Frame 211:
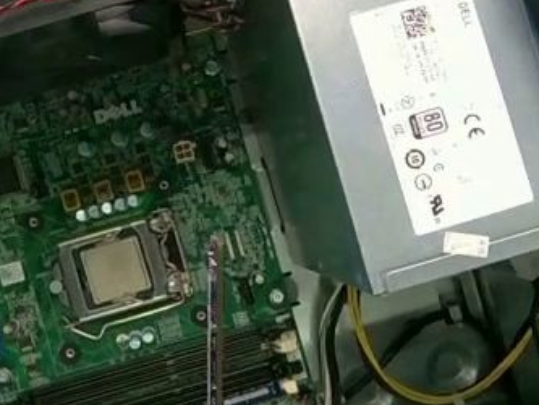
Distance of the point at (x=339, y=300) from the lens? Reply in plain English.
Close to 35.7 centimeters.
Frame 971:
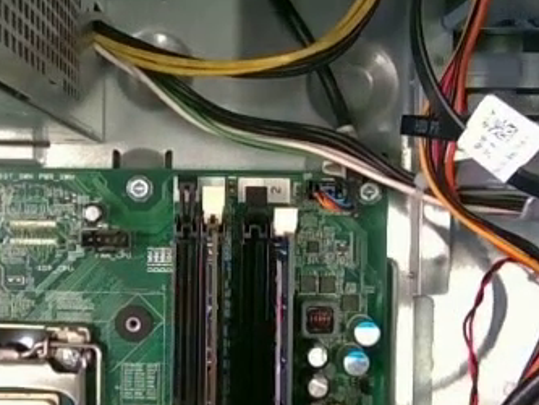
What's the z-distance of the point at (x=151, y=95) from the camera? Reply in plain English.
Roughly 20.9 centimeters from the viewpoint.
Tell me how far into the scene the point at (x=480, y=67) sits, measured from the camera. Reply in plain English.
Estimated at 21.7 centimeters.
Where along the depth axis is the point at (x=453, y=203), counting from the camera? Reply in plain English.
Approximately 18.8 centimeters.
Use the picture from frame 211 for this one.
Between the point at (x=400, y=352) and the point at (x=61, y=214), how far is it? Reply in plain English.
I get 20.6 centimeters.
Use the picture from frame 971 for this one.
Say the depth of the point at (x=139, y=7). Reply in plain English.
Close to 21.1 centimeters.
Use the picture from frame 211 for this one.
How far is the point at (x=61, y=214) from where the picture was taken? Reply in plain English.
It's roughly 34.2 centimeters from the lens.
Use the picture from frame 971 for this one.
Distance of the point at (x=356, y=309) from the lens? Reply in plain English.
Looks like 20.6 centimeters.
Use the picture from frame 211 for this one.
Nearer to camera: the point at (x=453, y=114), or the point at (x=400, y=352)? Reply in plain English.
Should be the point at (x=453, y=114).
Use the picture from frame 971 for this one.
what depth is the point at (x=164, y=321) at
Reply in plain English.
About 20.1 centimeters.
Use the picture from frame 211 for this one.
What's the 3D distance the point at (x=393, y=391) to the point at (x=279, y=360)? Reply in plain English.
roughly 6.0 centimeters
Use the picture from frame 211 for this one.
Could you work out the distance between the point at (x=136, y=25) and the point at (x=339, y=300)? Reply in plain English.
~18.5 centimeters
